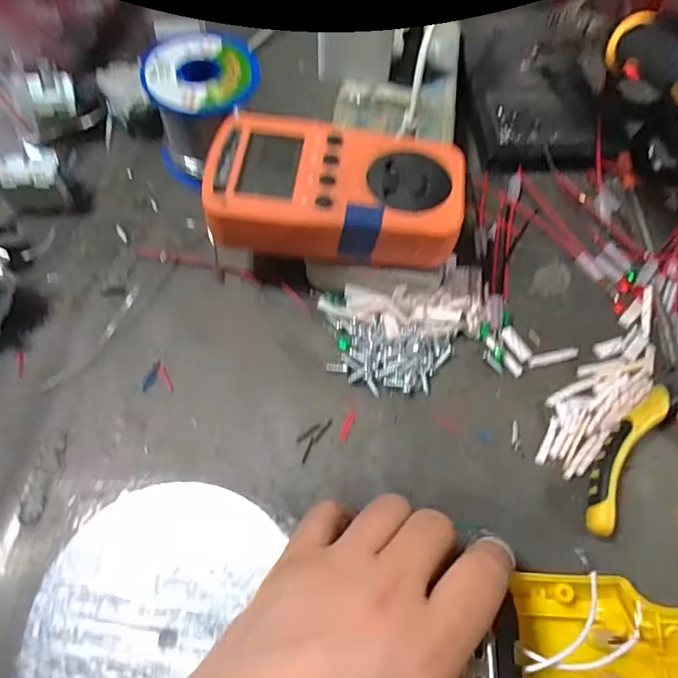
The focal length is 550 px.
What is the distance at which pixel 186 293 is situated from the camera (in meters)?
0.32

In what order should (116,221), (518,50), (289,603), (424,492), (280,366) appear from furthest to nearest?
(518,50) → (116,221) → (280,366) → (424,492) → (289,603)

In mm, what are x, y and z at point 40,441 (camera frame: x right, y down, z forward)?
(-146, 50, 271)

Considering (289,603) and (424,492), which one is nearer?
(289,603)

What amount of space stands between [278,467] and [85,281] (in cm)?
15.5

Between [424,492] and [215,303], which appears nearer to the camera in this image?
[424,492]

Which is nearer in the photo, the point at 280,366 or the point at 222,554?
the point at 222,554

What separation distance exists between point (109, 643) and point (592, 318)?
29.0cm

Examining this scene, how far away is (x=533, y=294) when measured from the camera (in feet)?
1.08

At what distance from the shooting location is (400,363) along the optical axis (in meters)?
0.30

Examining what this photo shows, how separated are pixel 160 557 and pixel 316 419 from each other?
9.8 cm

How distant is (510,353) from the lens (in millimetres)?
306

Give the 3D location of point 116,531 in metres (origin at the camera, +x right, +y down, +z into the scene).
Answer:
(-0.094, 0.081, 0.233)

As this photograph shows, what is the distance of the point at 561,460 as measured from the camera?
0.915 feet

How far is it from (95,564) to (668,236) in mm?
361

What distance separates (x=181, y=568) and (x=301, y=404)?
9.8 cm

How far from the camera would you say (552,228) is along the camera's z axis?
1.143 ft

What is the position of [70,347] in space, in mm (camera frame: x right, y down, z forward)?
(-144, 4, 298)

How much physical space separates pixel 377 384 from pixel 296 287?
0.07m

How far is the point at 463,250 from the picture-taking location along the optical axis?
336mm

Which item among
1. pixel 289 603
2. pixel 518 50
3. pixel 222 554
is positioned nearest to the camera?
pixel 289 603

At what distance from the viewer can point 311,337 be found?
30.5 centimetres

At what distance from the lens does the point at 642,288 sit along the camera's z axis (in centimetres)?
32.9
